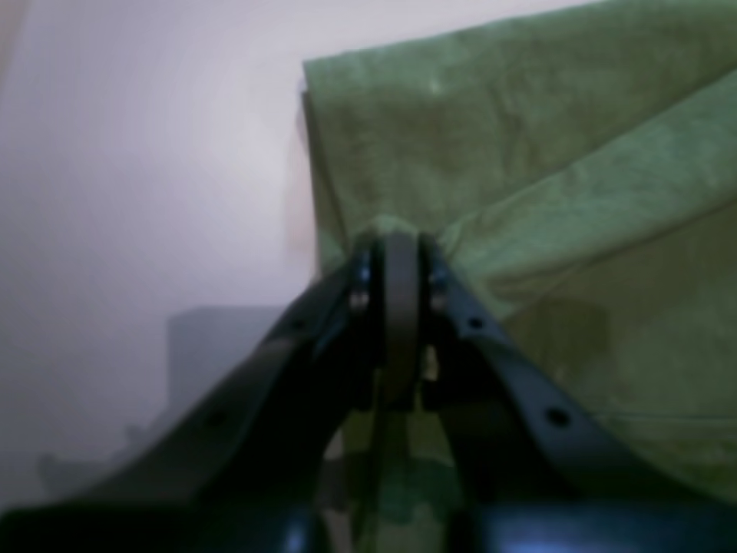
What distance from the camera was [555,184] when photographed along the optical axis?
5.19 inches

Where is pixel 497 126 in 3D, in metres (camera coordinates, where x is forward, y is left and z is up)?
(0.130, -0.041, 0.048)

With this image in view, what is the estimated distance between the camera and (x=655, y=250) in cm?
12.7

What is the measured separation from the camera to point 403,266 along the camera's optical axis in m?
0.100

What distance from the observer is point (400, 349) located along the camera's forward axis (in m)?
0.097

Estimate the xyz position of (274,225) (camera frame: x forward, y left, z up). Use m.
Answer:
(0.143, 0.031, 0.017)

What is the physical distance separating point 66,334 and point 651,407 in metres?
0.201

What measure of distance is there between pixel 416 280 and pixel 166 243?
9.5 cm

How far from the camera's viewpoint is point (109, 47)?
14.7cm

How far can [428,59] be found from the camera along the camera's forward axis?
12.8 centimetres

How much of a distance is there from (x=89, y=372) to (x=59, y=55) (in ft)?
0.364

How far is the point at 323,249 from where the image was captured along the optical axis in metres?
0.139

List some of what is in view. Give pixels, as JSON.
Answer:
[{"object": "cloth", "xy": [659, 231]}]

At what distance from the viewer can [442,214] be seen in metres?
0.132

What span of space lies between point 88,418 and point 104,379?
16 millimetres
